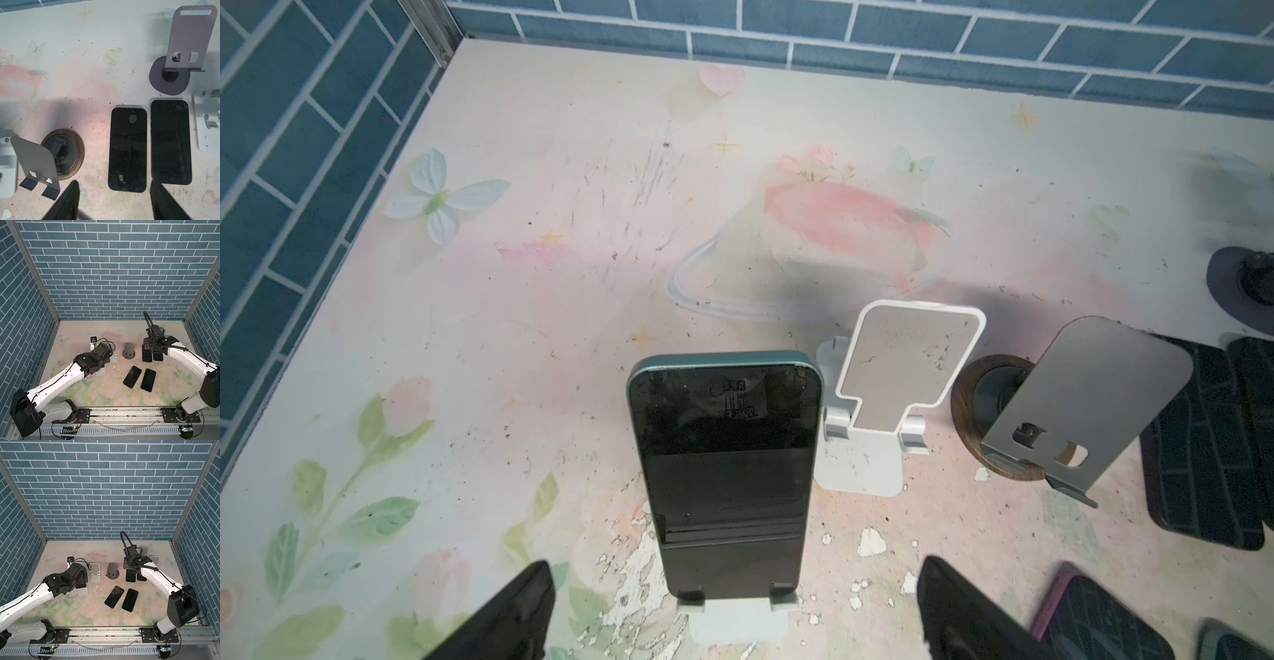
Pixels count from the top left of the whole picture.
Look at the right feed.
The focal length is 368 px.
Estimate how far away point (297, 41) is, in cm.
34.2
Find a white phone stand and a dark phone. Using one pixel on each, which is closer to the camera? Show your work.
White phone stand: at (736, 620), depth ≈ 23.9 cm
Dark phone: at (724, 474), depth ≈ 15.1 cm
Comparison: 15.1 < 23.9
Closer to the camera: dark phone
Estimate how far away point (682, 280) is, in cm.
32.7
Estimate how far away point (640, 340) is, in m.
0.308
